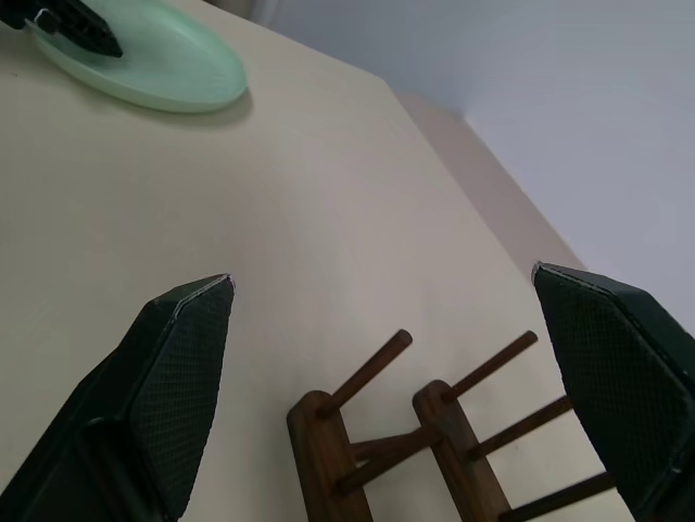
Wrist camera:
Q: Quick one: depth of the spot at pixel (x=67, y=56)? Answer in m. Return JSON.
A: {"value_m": 0.30}
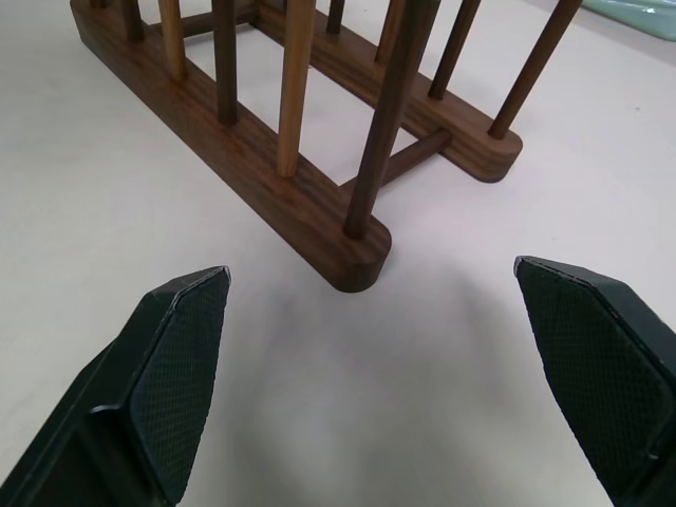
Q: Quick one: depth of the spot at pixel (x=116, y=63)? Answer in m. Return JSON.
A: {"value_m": 0.20}
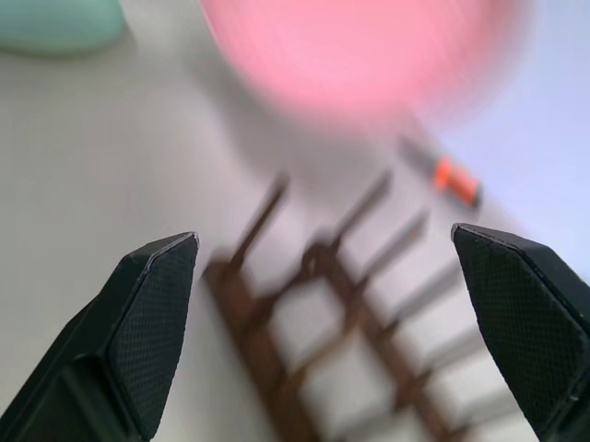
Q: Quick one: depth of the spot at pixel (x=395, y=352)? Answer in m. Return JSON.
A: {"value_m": 0.26}
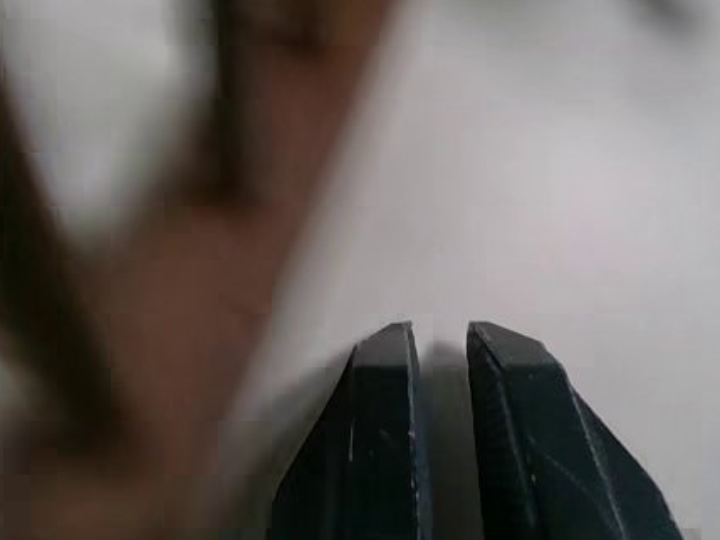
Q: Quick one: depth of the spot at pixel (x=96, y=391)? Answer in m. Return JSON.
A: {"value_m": 0.07}
